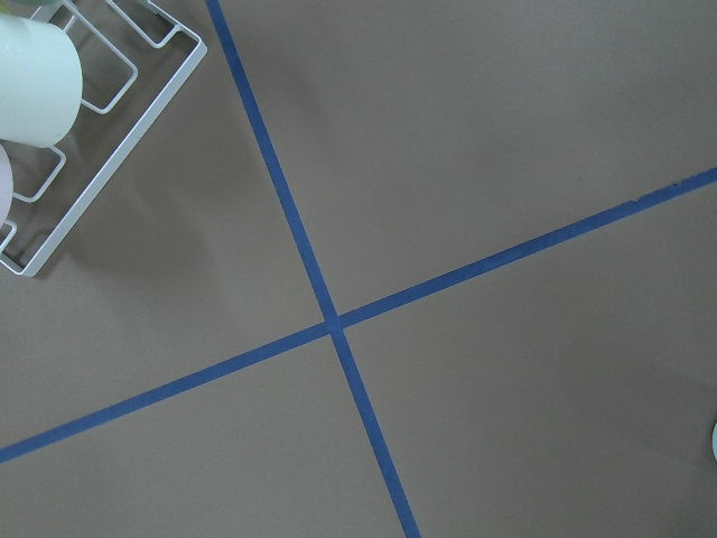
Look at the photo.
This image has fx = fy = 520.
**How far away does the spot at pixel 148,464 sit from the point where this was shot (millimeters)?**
380mm

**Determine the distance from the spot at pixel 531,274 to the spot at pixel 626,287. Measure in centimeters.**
6.6cm

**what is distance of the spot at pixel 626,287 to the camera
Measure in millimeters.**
367mm

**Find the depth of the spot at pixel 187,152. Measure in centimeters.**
40.4cm

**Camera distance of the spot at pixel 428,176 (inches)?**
15.3in

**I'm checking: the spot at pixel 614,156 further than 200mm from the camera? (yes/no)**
Yes

